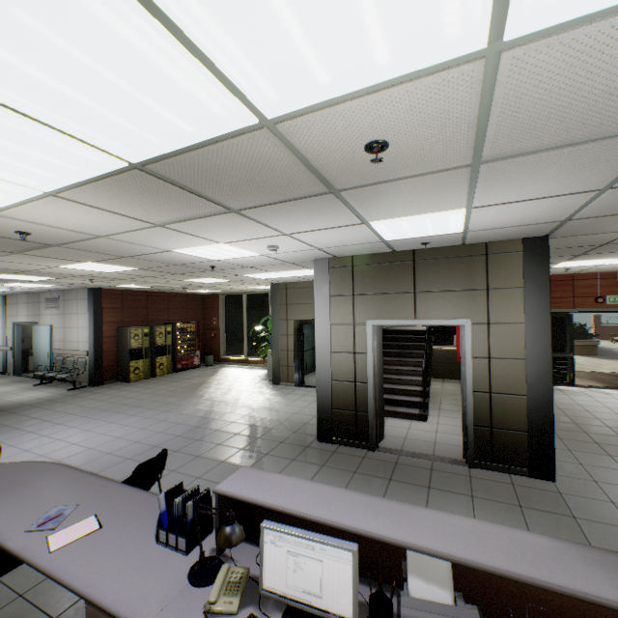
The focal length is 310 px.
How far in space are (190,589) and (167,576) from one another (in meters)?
0.19

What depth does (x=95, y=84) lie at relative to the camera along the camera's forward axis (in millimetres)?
1285

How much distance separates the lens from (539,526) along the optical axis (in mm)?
3279

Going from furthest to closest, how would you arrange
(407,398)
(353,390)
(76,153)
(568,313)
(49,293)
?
(49,293)
(568,313)
(407,398)
(353,390)
(76,153)

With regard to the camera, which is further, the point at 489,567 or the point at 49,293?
the point at 49,293

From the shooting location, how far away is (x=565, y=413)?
6738 mm

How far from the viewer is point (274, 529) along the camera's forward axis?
1.62m

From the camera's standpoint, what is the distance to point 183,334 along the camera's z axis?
12.8 meters

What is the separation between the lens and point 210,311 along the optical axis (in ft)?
48.1

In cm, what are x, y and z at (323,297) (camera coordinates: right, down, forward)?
(27, -20, 551)

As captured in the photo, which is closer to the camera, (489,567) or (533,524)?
(489,567)

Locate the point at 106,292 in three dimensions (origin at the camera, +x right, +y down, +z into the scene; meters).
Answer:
(-7.01, -0.59, 10.70)

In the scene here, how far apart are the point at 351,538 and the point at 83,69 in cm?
265

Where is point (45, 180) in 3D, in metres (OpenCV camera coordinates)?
(-1.85, -0.91, 2.17)

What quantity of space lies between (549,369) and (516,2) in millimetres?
4444

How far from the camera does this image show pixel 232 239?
4039mm

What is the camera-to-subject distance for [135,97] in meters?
1.36

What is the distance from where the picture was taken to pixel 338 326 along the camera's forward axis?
543 cm

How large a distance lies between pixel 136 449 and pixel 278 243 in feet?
14.3

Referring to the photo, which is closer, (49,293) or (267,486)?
(267,486)

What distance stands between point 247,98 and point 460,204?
7.22ft

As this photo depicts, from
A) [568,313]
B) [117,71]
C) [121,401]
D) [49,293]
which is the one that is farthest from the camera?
[49,293]

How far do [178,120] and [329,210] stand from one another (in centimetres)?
166
